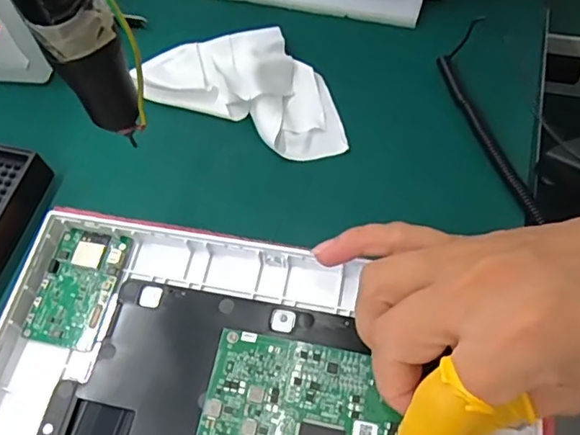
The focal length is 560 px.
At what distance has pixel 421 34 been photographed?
15.07 inches

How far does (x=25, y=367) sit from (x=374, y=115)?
0.807ft

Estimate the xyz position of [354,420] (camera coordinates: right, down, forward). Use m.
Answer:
(0.028, 0.089, 0.248)

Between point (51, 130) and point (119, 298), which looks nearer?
point (119, 298)

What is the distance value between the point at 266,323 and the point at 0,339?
13.3 centimetres

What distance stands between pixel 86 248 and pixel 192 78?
0.130 m

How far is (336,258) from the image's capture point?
10.12 inches

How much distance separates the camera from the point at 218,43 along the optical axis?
36.4cm

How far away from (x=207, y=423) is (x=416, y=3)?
297 millimetres

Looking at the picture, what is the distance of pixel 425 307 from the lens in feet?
0.731

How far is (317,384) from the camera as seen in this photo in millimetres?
256

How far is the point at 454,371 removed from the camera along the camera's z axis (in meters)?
0.203

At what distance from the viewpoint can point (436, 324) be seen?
21.7 cm

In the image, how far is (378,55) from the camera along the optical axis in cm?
37.9

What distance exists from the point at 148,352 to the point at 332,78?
0.207 meters

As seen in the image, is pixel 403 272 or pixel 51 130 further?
pixel 51 130

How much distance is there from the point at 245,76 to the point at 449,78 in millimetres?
126

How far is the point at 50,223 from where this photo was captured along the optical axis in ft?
0.980

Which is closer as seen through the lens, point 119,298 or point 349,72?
point 119,298

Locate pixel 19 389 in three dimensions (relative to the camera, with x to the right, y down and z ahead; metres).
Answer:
(-0.134, 0.086, 0.268)

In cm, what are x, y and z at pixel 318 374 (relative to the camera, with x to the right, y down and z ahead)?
(1.3, 7.2, 25.7)

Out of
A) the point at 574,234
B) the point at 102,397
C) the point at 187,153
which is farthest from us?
the point at 187,153

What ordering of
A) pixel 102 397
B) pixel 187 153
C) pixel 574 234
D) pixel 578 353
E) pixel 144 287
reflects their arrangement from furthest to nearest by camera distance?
pixel 187 153, pixel 144 287, pixel 102 397, pixel 574 234, pixel 578 353
